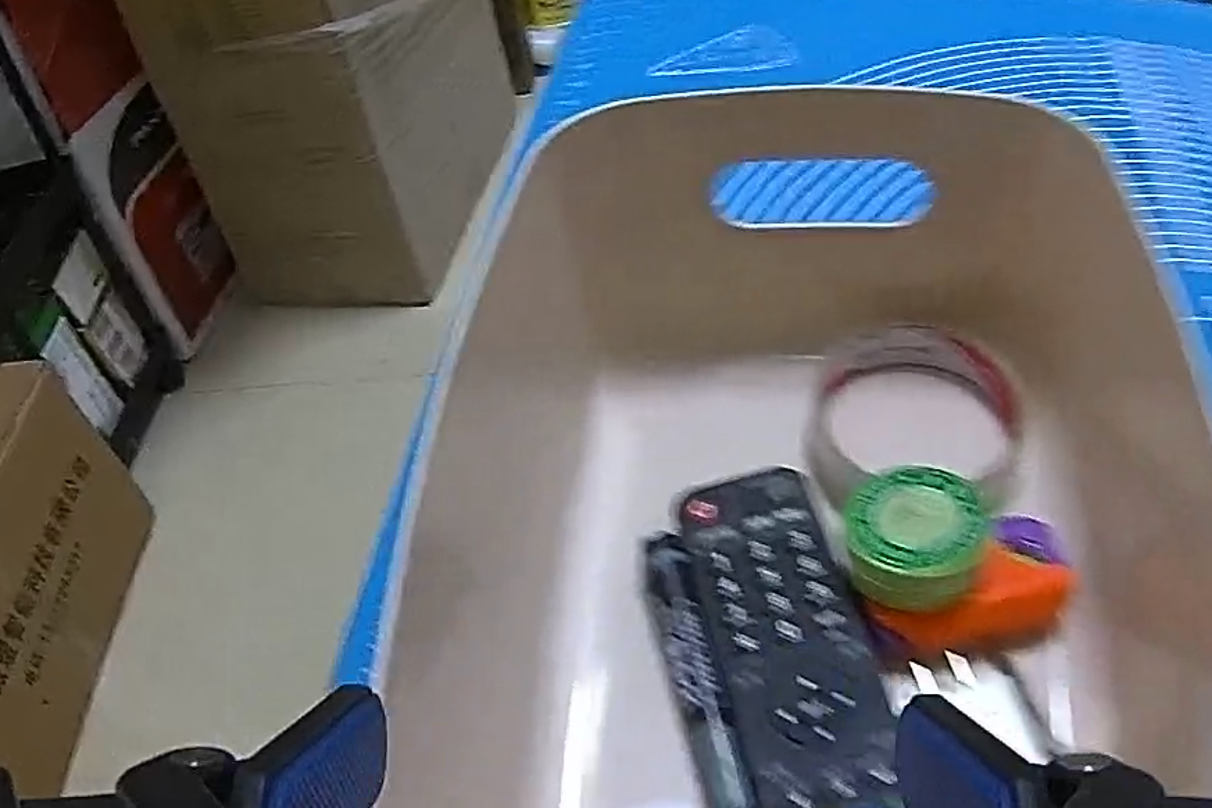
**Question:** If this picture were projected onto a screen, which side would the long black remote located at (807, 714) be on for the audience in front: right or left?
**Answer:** right

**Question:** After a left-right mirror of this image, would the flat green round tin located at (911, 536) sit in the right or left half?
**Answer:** left

